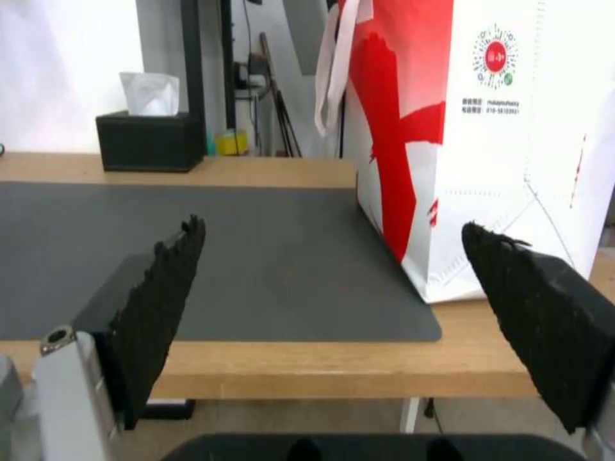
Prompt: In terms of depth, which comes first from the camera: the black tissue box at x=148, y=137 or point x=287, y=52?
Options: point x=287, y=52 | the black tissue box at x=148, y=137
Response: the black tissue box at x=148, y=137

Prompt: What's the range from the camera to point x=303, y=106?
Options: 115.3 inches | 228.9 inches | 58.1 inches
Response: 115.3 inches

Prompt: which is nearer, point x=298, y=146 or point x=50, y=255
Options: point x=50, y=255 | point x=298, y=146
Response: point x=50, y=255

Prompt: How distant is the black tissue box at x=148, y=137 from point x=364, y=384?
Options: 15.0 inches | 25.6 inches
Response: 25.6 inches

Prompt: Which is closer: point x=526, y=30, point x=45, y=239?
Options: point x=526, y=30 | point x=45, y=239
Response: point x=526, y=30

